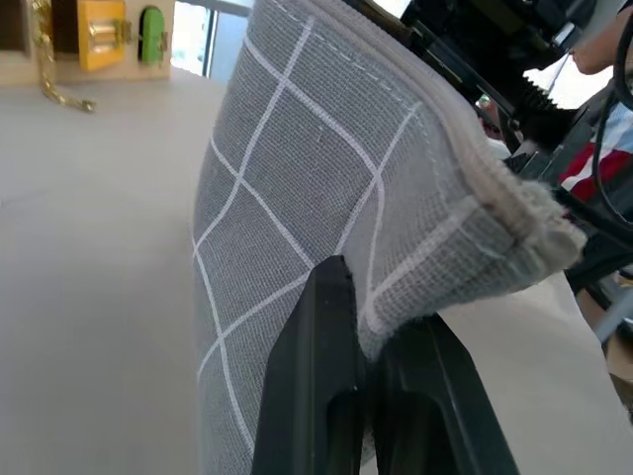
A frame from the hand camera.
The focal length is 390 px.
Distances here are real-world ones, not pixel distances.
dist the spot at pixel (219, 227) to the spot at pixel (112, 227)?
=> 148 millimetres
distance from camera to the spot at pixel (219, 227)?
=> 139 millimetres
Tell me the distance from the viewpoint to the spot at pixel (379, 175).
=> 85 millimetres
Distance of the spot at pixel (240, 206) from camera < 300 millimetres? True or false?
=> true
